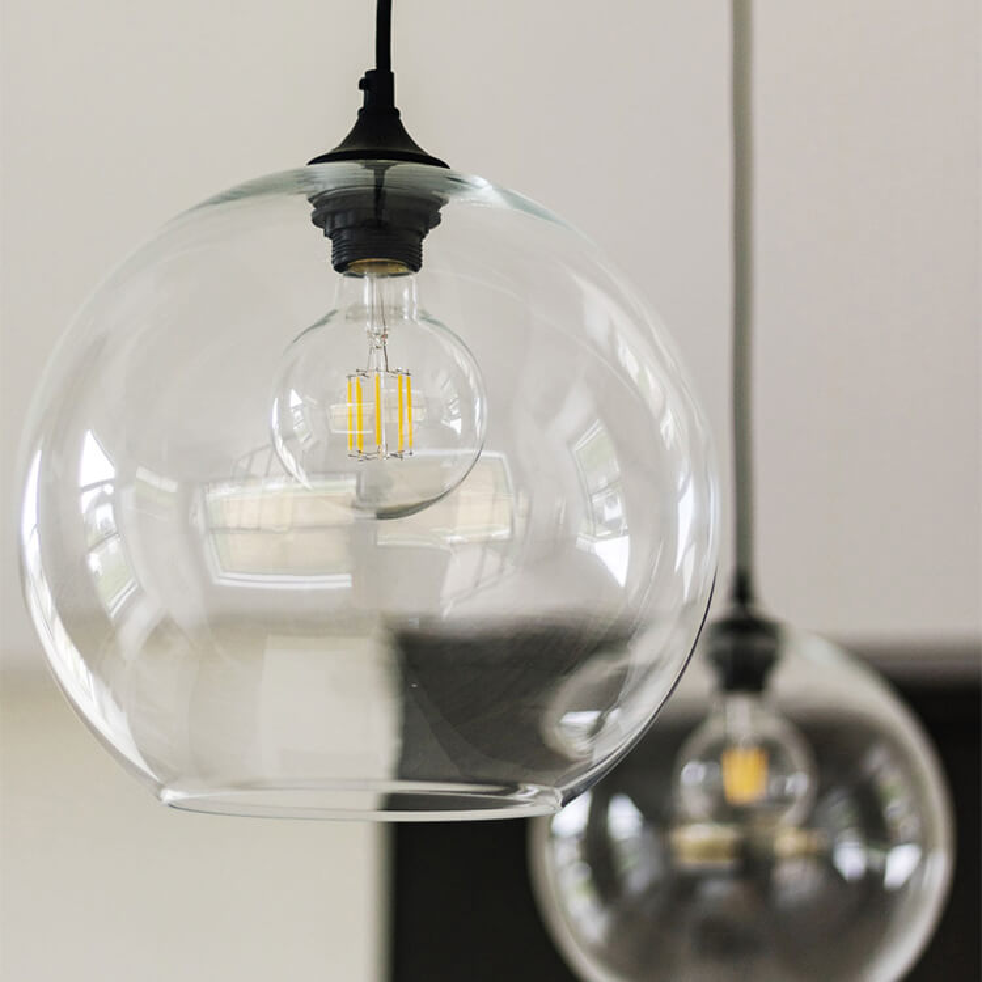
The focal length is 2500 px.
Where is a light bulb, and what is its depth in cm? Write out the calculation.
Pixel: (379, 400)
Edges: (368, 261), (389, 517)
Apparent span = sqrt((389 - 368)^2 + (517 - 261)^2) = 257 px
Physical span: about 11.3 cm
Distance from the camera = focal length * physical span / apparent span = 2500 * 11.3 / 257 = 109.9 cm
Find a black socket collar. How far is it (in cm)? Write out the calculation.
Pixel: (379, 202)
Edges: (376, 259), (381, 71)
Apparent span = sqrt((381 - 376)^2 + (259 - 71)^2) = 188 px
Physical span: about 8.5 cm
Distance from the camera = focal length * physical span / apparent span = 2500 * 8.5 / 188 = 113.0 cm
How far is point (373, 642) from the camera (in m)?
1.075
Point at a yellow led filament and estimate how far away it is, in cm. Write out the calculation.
Pixel: (380, 414)
Edges: (379, 458), (380, 369)
Apparent span = sqrt((380 - 379)^2 + (458 - 369)^2) = 89 px
Physical span: about 3.9 cm
Distance from the camera = focal length * physical span / apparent span = 2500 * 3.9 / 89 = 109.6 cm
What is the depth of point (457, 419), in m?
1.085
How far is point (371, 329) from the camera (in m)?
1.107
